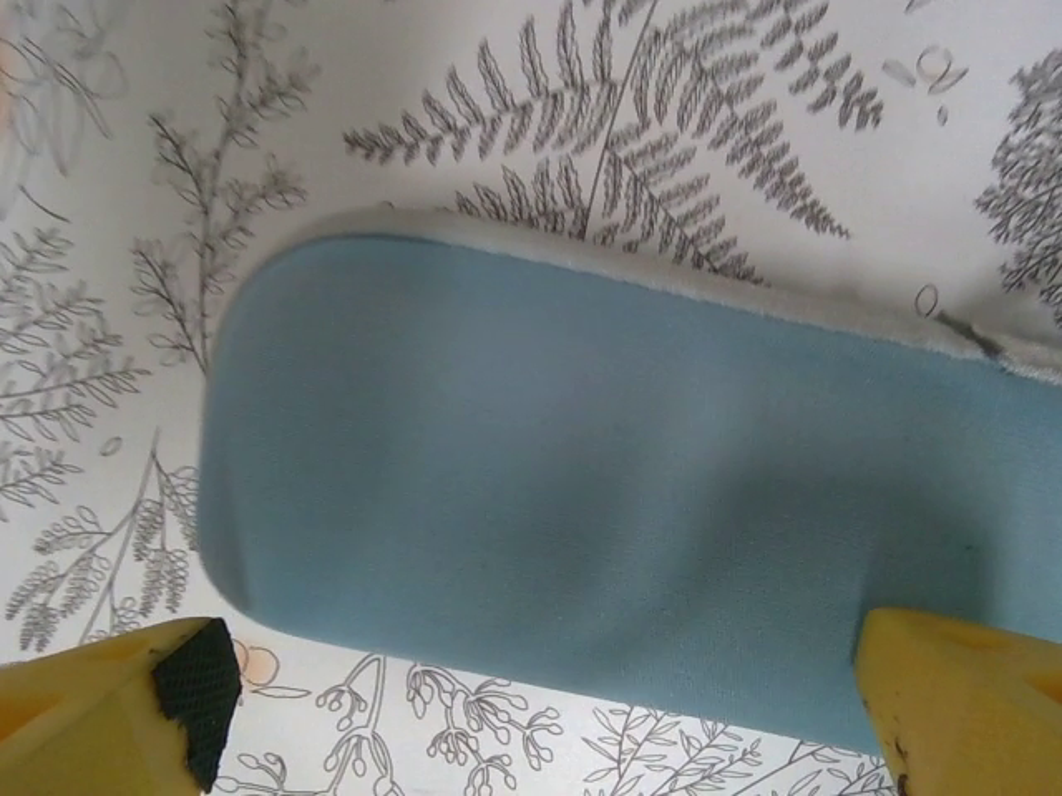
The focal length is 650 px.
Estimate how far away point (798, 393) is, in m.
0.11
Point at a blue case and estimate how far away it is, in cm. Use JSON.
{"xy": [565, 481], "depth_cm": 11.8}
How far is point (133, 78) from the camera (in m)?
0.13
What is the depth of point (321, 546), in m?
0.13
